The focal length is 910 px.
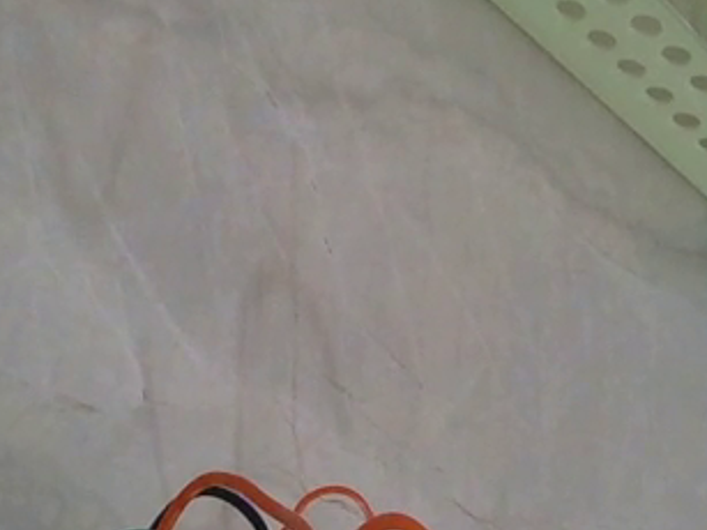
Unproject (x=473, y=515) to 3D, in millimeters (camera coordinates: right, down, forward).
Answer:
(33, 70, 251)

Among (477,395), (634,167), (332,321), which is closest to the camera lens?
(332,321)

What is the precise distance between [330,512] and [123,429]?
0.194 feet

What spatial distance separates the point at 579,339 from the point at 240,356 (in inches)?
4.75

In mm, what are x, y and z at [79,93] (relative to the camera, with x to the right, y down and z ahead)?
(-60, -37, 196)

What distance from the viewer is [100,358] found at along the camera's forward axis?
0.19 m

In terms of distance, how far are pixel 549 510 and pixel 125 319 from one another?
14.4 cm

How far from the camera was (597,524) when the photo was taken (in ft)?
0.92

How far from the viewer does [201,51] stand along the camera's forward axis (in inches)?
8.46

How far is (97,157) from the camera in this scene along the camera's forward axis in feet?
0.65

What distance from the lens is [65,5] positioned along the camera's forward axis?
0.20 meters

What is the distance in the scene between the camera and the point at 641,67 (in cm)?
27.4

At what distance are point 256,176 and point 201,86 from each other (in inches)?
0.98

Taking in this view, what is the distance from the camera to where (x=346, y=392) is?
0.23m

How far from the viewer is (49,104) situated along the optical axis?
19.1cm

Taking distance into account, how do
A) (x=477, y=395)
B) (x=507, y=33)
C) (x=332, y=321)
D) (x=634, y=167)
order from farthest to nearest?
(x=634, y=167)
(x=507, y=33)
(x=477, y=395)
(x=332, y=321)

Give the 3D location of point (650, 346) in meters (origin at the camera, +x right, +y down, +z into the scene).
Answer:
(0.099, 0.028, 0.305)

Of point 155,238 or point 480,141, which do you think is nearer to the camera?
point 155,238

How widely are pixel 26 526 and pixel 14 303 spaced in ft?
0.15

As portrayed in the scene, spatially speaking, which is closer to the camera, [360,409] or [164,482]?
[164,482]

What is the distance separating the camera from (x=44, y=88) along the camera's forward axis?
191 millimetres

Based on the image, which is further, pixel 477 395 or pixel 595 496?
pixel 595 496

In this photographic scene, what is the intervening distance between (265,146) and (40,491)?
9.6 cm
